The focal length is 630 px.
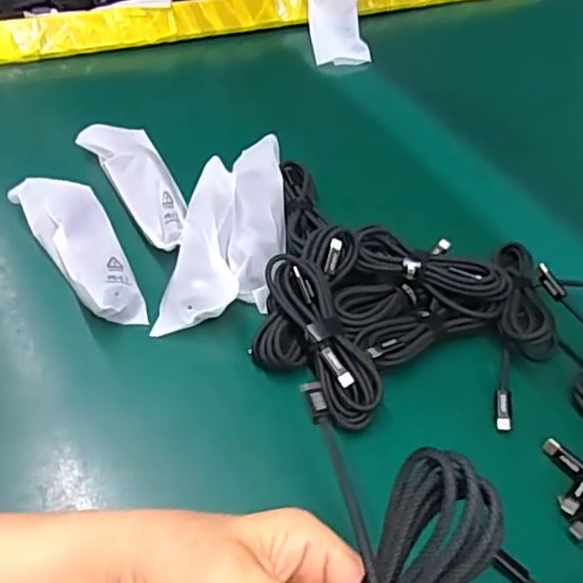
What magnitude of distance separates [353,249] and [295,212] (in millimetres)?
70

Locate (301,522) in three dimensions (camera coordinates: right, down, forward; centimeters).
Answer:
(0.4, 9.2, 25.3)

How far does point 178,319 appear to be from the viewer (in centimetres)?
41.4

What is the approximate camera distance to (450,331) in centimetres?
42.4

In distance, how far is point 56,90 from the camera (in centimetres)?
63.8

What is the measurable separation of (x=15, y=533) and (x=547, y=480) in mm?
286

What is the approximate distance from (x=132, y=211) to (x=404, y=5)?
19.87 inches

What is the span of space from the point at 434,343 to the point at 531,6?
2.033ft

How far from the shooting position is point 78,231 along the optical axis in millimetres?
445

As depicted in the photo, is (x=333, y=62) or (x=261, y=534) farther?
(x=333, y=62)

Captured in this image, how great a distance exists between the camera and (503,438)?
0.388 metres

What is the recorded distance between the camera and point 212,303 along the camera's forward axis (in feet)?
1.353

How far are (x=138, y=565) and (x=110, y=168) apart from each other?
1.104 feet

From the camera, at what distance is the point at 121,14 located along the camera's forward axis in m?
0.654

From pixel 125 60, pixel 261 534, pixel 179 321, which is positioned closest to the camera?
pixel 261 534

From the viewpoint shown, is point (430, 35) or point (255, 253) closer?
point (255, 253)

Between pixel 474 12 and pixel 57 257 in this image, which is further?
pixel 474 12

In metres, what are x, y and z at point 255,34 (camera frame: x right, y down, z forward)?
(-0.041, -0.297, 0.715)

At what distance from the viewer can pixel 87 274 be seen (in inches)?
16.10

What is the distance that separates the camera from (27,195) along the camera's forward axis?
0.471m

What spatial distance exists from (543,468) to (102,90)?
54.5 centimetres

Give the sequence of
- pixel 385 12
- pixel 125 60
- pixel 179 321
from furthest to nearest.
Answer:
pixel 385 12, pixel 125 60, pixel 179 321

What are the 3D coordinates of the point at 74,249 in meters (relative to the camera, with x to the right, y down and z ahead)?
(-0.151, -0.029, 0.434)
